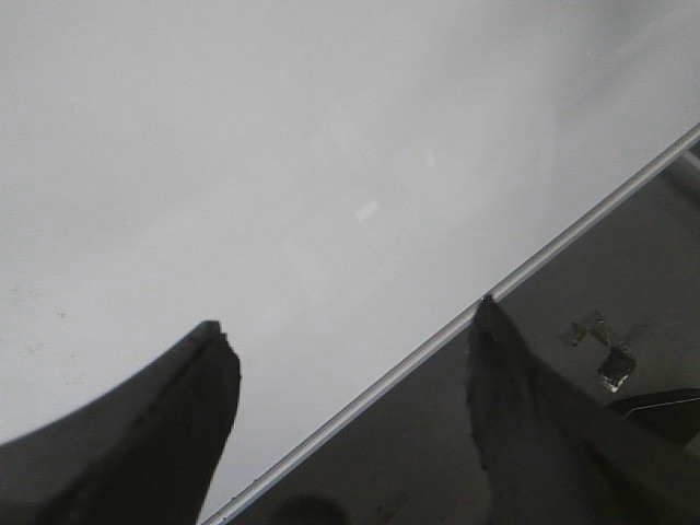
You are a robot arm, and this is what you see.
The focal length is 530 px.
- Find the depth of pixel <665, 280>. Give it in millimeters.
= 1147
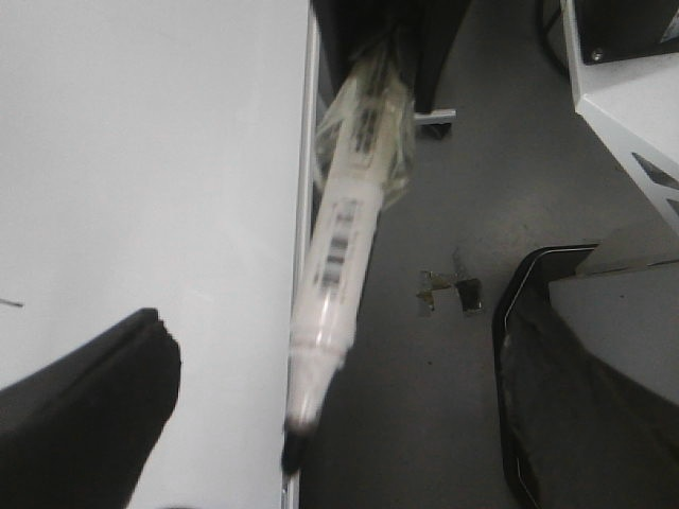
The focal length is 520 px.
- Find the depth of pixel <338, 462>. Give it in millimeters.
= 1094
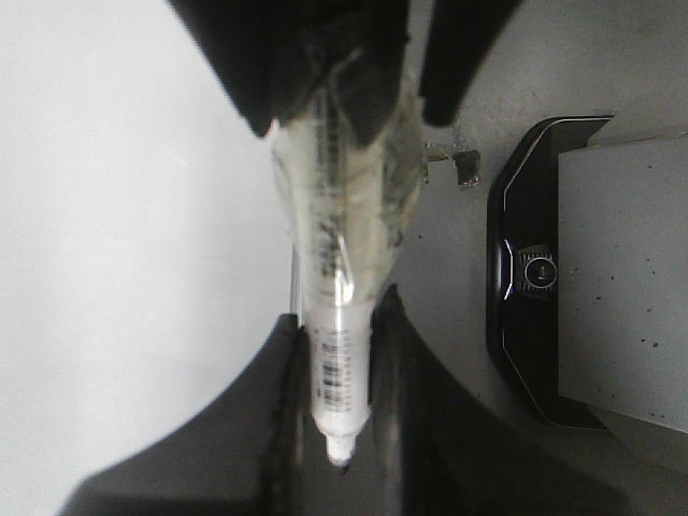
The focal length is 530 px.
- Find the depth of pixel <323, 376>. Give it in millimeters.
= 117
